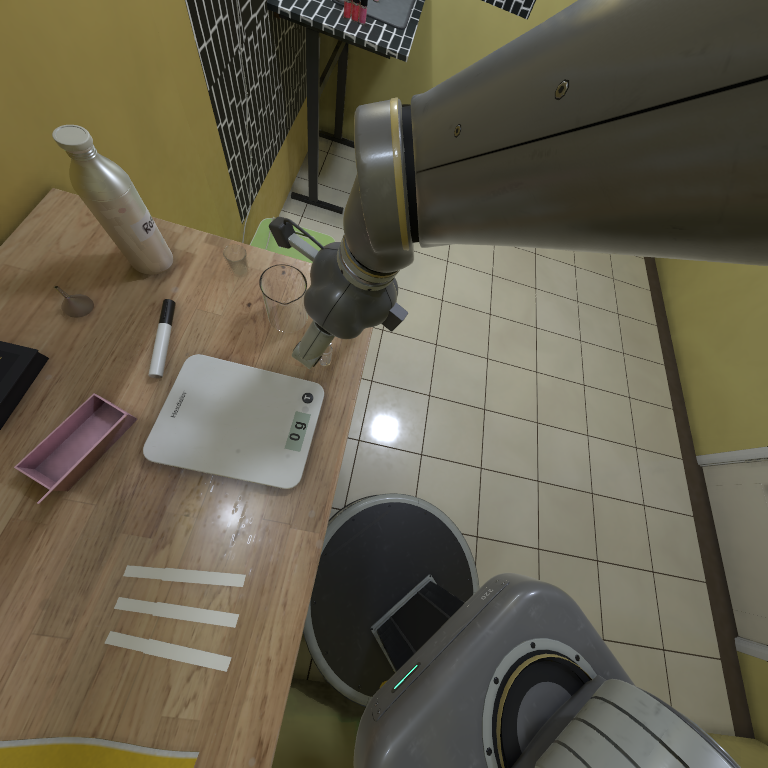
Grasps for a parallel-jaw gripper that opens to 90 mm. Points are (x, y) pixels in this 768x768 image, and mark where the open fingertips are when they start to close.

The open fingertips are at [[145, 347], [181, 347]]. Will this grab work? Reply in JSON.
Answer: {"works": true}

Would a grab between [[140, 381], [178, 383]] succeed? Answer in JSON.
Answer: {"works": false, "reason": "slips"}

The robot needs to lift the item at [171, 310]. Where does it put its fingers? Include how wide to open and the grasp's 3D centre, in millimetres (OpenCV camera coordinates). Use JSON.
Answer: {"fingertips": [[152, 339], [178, 340]], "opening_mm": 37, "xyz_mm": [-352, -71, 508]}

